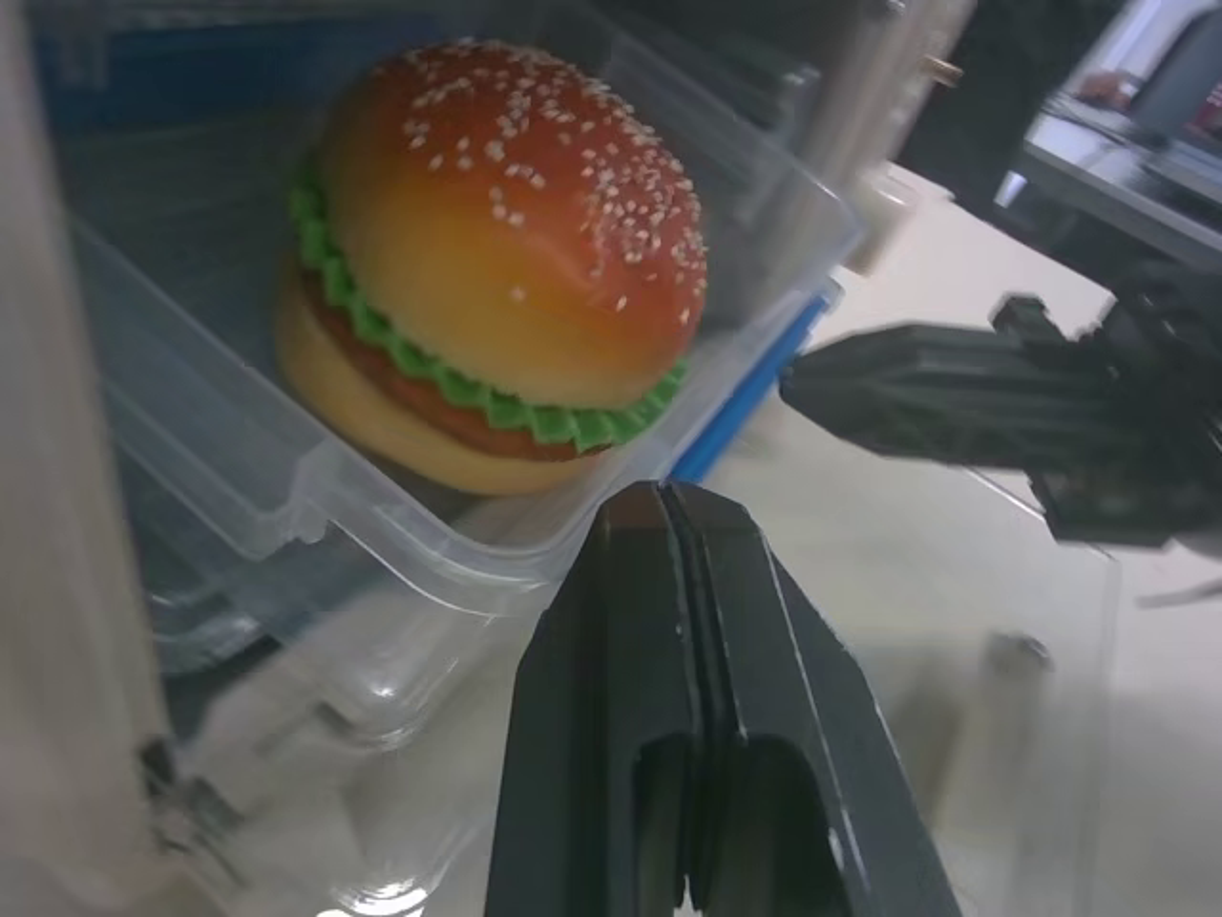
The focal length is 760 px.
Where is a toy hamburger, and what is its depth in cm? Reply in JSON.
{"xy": [493, 297], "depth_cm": 14.7}
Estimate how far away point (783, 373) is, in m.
0.18
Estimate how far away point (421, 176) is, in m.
0.14
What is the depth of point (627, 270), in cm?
15.4
